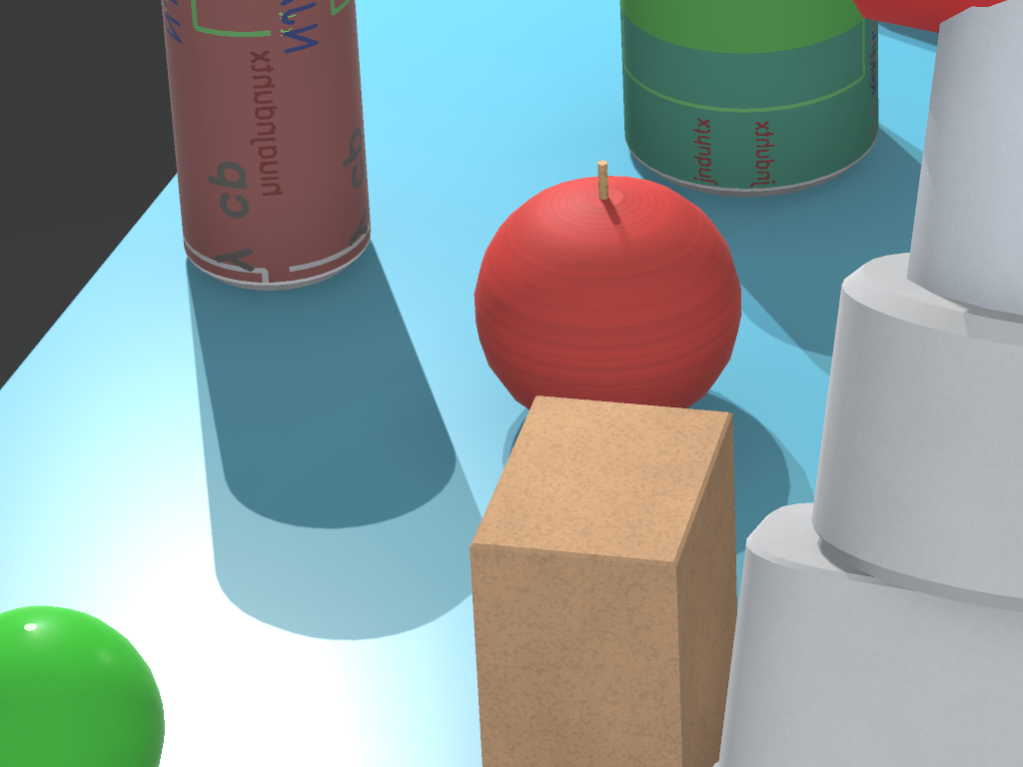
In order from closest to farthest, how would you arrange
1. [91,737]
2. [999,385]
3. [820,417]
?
1. [999,385]
2. [91,737]
3. [820,417]

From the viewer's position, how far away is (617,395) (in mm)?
1211

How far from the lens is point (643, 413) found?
1.076 metres

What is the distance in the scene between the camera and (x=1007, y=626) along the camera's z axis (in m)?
0.745

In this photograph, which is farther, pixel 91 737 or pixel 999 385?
pixel 91 737

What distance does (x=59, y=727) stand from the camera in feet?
3.488

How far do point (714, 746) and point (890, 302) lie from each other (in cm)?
36.0

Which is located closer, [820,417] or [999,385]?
[999,385]

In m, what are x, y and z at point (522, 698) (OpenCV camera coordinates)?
(0.003, 0.070, 1.051)

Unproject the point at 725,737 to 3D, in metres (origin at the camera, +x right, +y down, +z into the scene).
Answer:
(0.035, 0.058, 0.769)

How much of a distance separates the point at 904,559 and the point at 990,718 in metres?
0.030

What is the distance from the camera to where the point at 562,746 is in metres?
1.056

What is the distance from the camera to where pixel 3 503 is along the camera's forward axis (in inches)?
48.30

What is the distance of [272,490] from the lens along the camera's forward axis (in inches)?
48.28

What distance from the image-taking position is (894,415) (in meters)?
0.741

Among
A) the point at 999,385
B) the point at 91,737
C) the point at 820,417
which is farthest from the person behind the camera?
the point at 820,417

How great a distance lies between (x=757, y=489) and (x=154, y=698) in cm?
20.2

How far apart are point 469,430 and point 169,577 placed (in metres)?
0.100

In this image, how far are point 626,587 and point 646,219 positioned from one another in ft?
0.668

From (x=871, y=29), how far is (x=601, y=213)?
6.36 inches

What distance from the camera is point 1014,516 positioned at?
732 millimetres

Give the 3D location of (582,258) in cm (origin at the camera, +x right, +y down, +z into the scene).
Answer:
(1.8, -3.2, 120.5)

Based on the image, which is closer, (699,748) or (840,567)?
(840,567)
